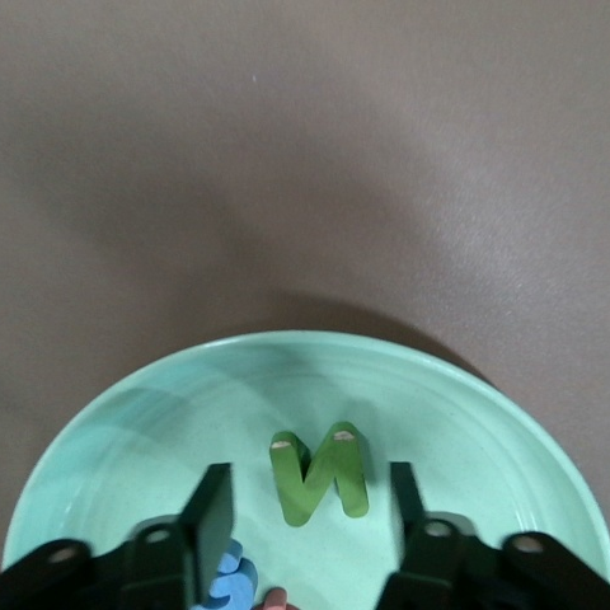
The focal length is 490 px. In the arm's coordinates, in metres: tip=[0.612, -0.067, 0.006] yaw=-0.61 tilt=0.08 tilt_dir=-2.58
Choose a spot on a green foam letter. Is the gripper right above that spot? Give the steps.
Green foam letter: at (304, 479)
Where the gripper would land: (309, 485)
Gap right in the picture ≈ -0.001 m
Gap up in the picture ≈ 0.002 m
Picture right, in the arm's axes = (cos(yaw), sin(yaw)) = (cos(-0.61), sin(-0.61)) = (0.820, -0.573)
Picture up, in the arm's axes = (-sin(yaw), cos(yaw)) = (0.573, 0.820)
Move = gap right × picture right + gap up × picture up = -0.001 × (0.820, -0.573) + 0.002 × (0.573, 0.820) = (0.000, 0.002) m
Target = tip + move = (0.612, -0.067) + (0.000, 0.002) = (0.612, -0.065) m
Length of the move = √(0.000² + 0.002²) = 0.002 m
Lined up (within 0.02 m)? 0.002 < 0.02, so yes
